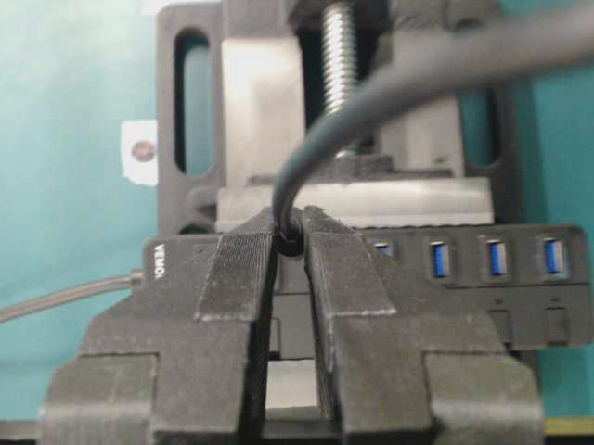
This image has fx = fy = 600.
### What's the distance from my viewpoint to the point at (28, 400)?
10.2 in

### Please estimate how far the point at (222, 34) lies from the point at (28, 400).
7.2 in

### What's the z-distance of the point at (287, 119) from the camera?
9.8 in

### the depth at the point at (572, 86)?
11.2 in

